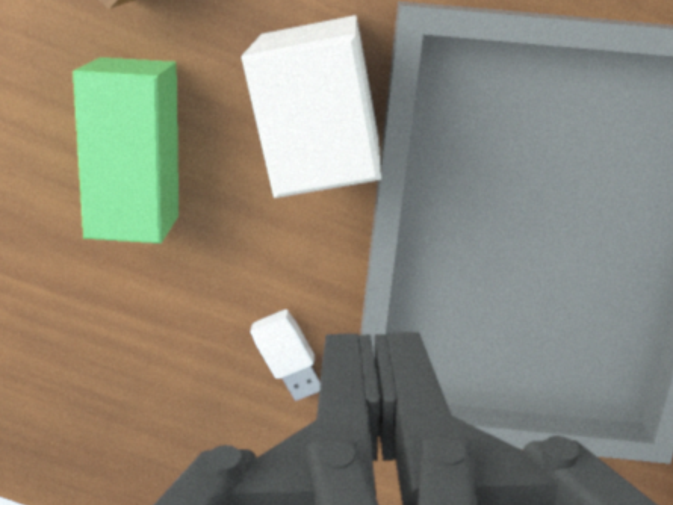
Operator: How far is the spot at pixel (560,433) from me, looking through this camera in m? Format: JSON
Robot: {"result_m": 0.287}
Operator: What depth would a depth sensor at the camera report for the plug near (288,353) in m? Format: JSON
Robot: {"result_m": 0.285}
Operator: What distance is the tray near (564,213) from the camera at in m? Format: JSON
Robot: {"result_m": 0.266}
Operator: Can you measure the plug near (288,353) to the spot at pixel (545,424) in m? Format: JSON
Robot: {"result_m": 0.098}
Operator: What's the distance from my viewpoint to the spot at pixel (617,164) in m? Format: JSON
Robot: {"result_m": 0.259}
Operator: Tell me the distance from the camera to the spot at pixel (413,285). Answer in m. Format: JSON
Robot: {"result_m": 0.278}
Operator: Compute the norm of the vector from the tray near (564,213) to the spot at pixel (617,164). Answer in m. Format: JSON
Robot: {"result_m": 0.023}
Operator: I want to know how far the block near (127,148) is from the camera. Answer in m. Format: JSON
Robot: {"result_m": 0.236}
